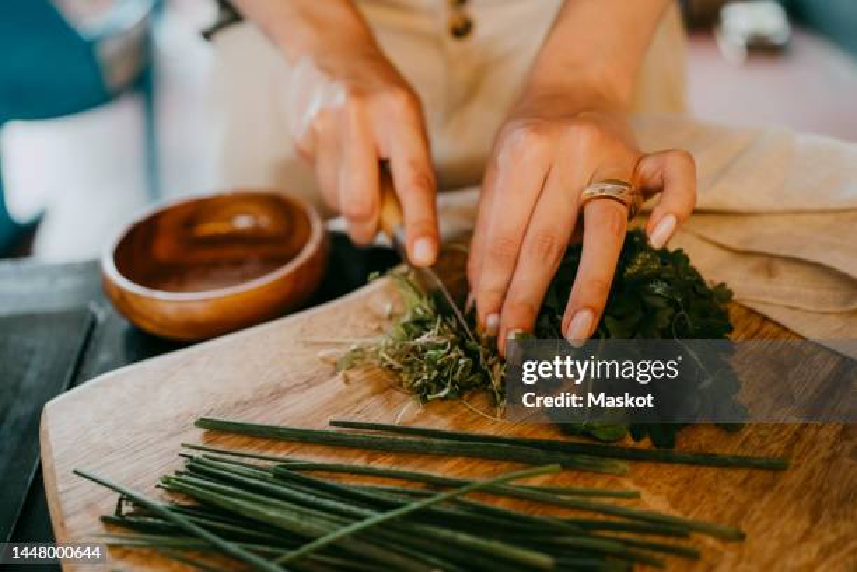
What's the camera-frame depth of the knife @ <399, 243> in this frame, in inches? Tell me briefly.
I'd say 20.9 inches.

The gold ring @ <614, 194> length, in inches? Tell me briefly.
Around 0.9 inches, longest side.

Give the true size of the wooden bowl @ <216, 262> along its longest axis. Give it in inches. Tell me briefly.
I'd put the wooden bowl @ <216, 262> at 4.4 inches.

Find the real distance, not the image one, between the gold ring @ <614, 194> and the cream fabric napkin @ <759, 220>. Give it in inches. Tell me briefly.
Roughly 3.7 inches in a straight line.

